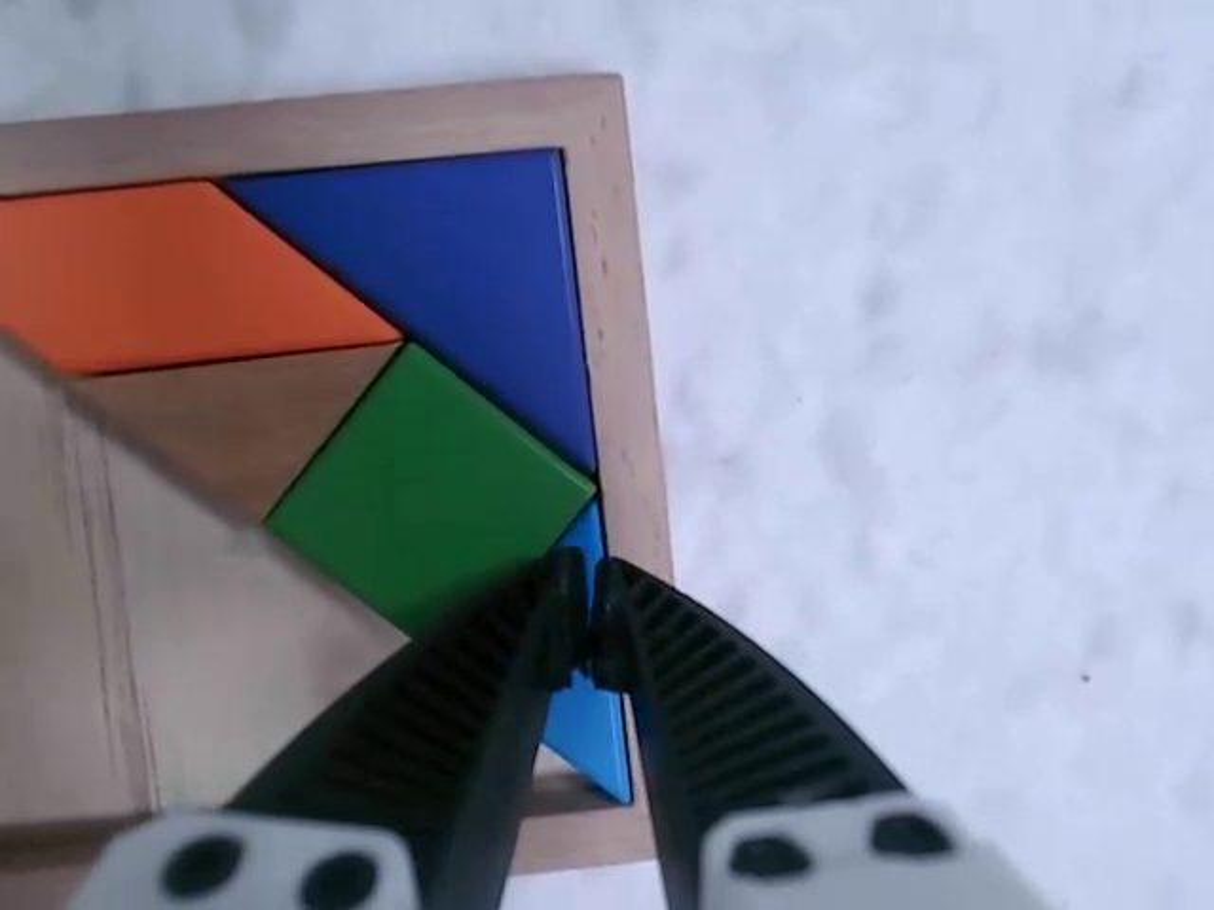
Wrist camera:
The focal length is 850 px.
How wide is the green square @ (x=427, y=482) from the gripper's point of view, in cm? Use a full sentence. The width of the green square @ (x=427, y=482) is 3.3 centimeters.
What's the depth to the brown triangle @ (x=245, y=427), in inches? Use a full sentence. The range from the camera to the brown triangle @ (x=245, y=427) is 5.1 inches.
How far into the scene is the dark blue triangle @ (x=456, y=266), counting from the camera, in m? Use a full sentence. The dark blue triangle @ (x=456, y=266) sits 0.128 meters from the camera.
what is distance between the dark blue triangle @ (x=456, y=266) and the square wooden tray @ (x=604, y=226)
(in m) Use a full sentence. Taking depth into account, the dark blue triangle @ (x=456, y=266) and the square wooden tray @ (x=604, y=226) are 0.023 meters apart.
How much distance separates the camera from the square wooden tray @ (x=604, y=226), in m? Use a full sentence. The camera is separated from the square wooden tray @ (x=604, y=226) by 0.130 meters.
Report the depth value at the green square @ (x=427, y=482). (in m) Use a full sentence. From the lens, the green square @ (x=427, y=482) is about 0.132 meters away.
